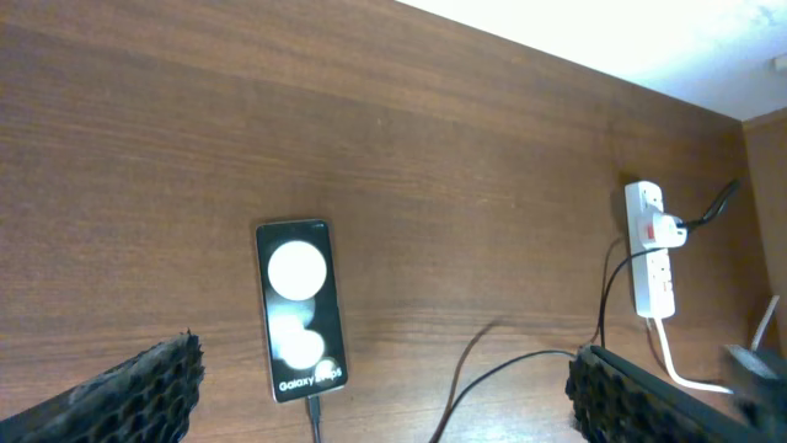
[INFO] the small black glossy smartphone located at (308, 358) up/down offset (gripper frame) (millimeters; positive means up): -211
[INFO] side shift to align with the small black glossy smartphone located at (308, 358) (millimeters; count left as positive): +82
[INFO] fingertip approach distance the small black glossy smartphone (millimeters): 212
